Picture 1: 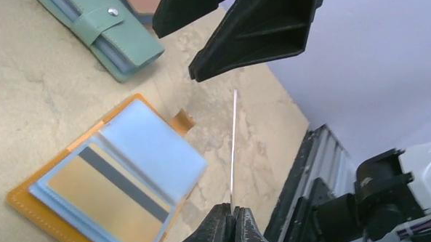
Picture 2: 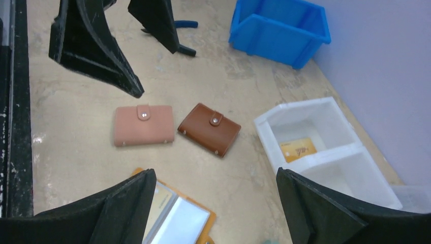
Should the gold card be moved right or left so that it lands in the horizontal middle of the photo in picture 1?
Right.
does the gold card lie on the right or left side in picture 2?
Right.
